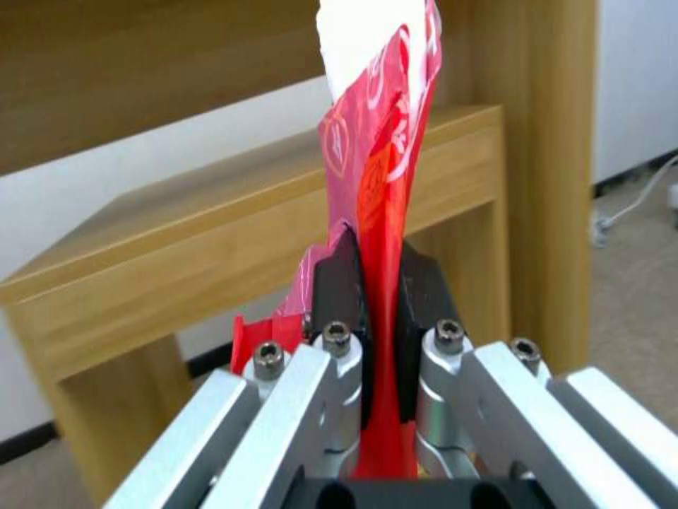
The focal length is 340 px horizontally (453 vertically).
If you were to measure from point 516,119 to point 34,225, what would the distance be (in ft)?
3.357

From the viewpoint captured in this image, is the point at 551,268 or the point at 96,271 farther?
the point at 551,268

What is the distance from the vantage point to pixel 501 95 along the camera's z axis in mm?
474

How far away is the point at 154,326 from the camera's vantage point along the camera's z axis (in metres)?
0.338

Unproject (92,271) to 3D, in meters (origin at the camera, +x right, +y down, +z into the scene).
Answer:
(-0.227, 0.014, 0.313)

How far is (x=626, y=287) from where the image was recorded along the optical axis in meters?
0.912

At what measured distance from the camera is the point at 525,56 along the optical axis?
0.426 meters

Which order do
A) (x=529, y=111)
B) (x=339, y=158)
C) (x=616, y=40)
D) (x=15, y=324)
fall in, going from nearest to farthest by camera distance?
(x=339, y=158), (x=15, y=324), (x=529, y=111), (x=616, y=40)

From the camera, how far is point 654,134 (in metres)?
1.310

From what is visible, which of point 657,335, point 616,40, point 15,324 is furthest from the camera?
point 616,40

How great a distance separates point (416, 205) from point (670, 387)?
2.179ft

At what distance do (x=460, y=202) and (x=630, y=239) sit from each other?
1.035m

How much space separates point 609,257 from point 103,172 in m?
1.408

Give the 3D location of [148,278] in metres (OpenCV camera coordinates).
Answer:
(-0.183, 0.019, 0.327)

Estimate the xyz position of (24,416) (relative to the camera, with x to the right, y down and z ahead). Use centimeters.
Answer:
(-77.1, 30.3, 83.3)

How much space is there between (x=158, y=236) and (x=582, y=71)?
0.462m

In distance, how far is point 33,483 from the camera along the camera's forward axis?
2.672 ft

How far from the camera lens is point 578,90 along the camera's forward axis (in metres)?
0.379

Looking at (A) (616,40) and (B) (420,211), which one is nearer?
(B) (420,211)

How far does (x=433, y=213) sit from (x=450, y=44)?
27.3cm

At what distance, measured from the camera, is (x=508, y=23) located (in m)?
0.438

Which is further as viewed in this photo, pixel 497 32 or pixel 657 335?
pixel 657 335

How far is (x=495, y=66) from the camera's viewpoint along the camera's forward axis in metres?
0.472
